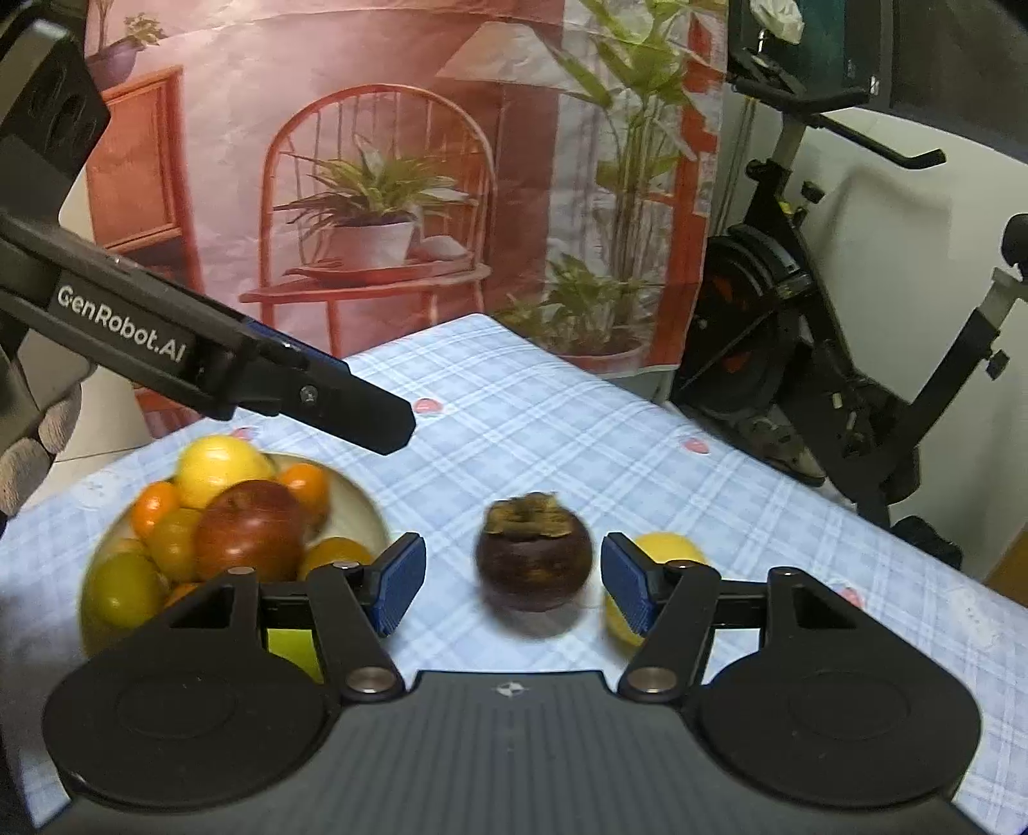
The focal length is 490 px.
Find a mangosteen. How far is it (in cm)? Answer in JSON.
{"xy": [533, 552], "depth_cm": 21.6}
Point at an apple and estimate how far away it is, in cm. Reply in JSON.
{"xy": [255, 526], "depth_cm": 19.8}
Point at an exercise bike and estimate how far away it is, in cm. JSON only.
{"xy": [765, 343], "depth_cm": 99.5}
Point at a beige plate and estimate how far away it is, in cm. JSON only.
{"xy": [354, 517], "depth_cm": 26.7}
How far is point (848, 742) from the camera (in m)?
0.036
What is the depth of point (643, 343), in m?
1.090
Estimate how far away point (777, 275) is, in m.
0.909
